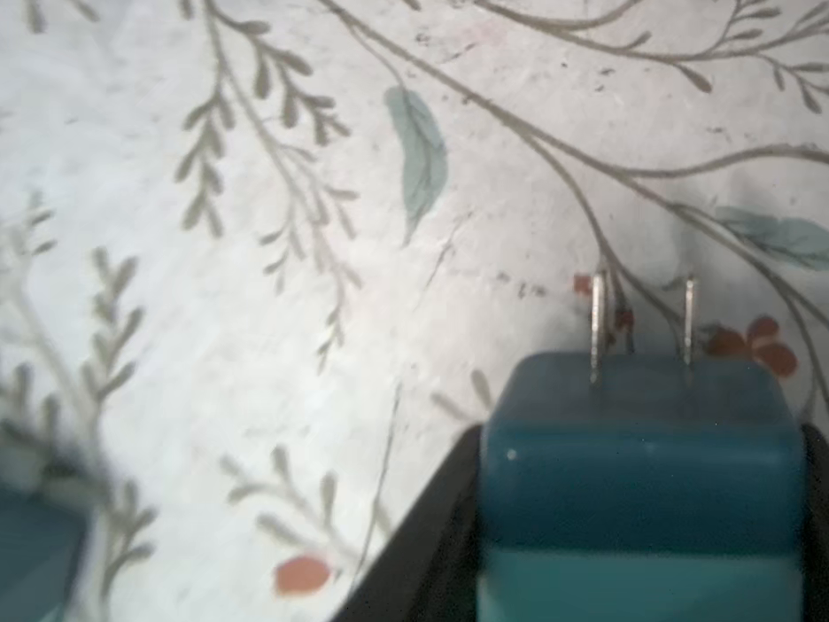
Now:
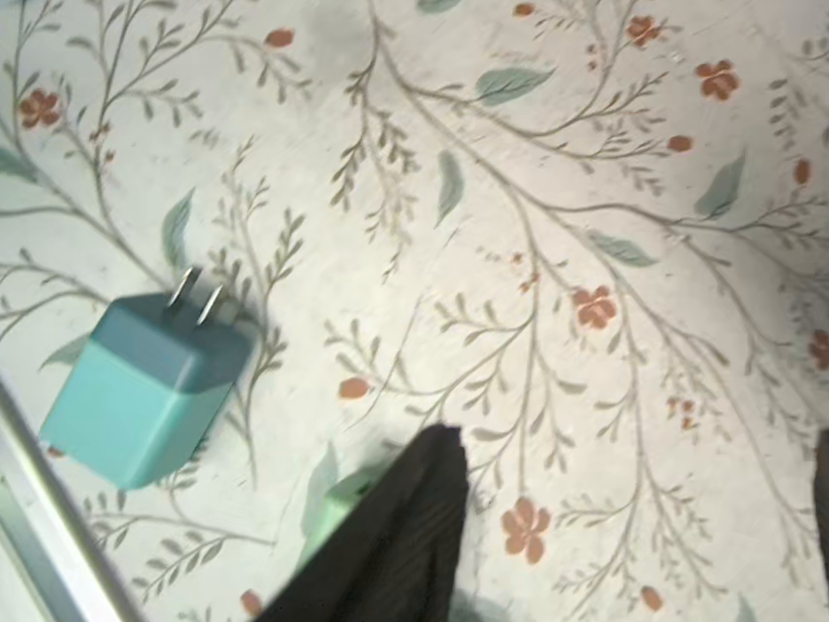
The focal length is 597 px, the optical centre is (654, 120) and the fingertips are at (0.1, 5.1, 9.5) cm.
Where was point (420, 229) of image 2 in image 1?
[375, 254]
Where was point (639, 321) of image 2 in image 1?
out of view
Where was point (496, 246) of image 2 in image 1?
[535, 267]
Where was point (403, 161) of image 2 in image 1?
[313, 120]
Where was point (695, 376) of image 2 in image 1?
out of view
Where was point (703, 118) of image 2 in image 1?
out of view
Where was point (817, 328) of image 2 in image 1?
out of view
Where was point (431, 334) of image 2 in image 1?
[434, 454]
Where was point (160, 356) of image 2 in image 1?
out of view
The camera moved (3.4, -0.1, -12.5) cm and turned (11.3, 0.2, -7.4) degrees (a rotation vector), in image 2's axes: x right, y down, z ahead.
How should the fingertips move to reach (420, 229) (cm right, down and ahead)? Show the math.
Match in image 1: (375, 254)
Lens distortion: small
Without the rotation = (375, 254) rotated by (-11.3, -0.2, 7.4) degrees = (332, 344)
Disparity in y = 344 - 229 = 115 px
Pixels from centre = 344 - 120 = 224 px
Depth = (focal length * move down - pixels from centre * move ahead) / disparity = (597 * (-0.1) - 224 * (-12.5)) / 115 = (-59.7 - (-2800)) / 115 = 2740.3 / 115 = 23.8 cm
Right of the camera ≈ -9.3 cm
Down from the camera ≈ 4.1 cm
From the fingertips = (right, down, depth) - fingertips = (-9.3, 4.1, 23.8) - (0.1, 5.1, 9.5) = (-9.4, -1.0, 14.3) cm
Would the fingertips close on that exact spot? no
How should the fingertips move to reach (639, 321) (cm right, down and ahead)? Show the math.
Match in image 1: out of view, so can't triangulate
Depth ≈ 22.5 cm
Right of the camera ≈ -0.5 cm
Down from the camera ≈ 7.0 cm
From the fingertips = (right, down, depth) - fingertips = (-0.5, 7.0, 22.5) - (0.1, 5.1, 9.5) = (-0.6, 1.9, 13.0) cm
Would the fingertips close on that exact spot? no
